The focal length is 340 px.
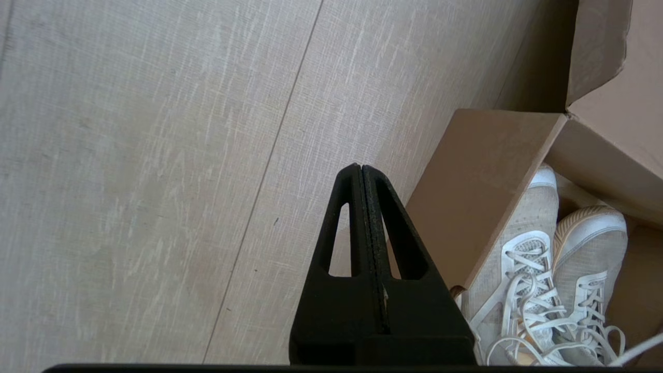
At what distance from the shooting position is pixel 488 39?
1.020 feet

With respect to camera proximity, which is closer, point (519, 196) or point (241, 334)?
point (519, 196)

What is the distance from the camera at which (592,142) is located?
23.5 centimetres

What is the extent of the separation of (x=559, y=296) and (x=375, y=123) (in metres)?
0.23

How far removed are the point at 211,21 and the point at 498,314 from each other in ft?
1.17

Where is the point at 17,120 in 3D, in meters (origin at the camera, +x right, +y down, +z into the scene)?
(-0.235, -0.053, 0.250)

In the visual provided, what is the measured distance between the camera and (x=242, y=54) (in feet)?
0.90

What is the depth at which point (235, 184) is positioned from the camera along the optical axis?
299 mm

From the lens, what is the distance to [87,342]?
30.5 centimetres

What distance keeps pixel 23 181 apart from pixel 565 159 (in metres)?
0.44

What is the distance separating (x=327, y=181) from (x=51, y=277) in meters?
0.25

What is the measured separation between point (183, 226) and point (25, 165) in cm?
12.4

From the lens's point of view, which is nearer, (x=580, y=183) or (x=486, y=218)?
(x=486, y=218)

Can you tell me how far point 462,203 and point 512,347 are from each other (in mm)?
153

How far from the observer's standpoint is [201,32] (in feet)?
0.86

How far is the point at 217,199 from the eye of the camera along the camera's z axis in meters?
0.30

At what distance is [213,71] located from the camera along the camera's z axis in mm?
272

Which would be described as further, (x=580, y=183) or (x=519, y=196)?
(x=580, y=183)

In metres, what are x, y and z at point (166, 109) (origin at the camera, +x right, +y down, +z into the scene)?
(-0.134, -0.066, 0.271)

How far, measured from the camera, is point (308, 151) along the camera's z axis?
30.5 cm

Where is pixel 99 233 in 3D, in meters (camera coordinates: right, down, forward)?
(-0.197, 0.036, 0.283)
